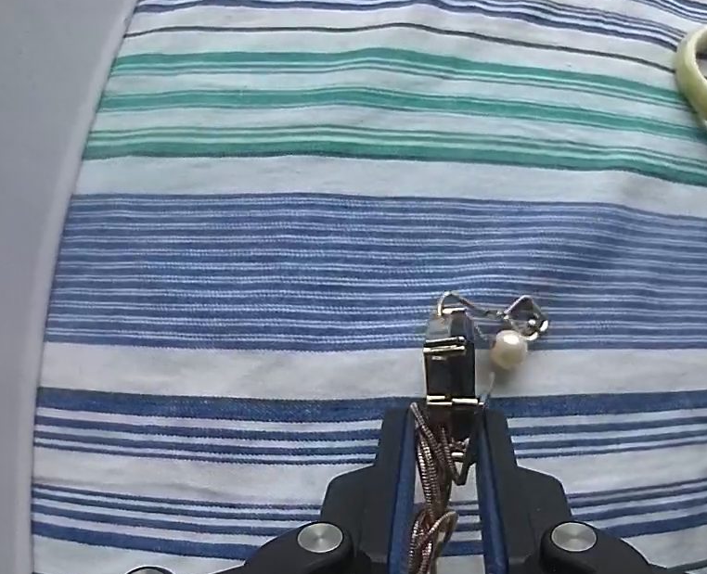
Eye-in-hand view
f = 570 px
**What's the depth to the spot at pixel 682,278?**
175mm

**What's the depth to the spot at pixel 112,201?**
180mm

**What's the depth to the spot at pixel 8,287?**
143mm

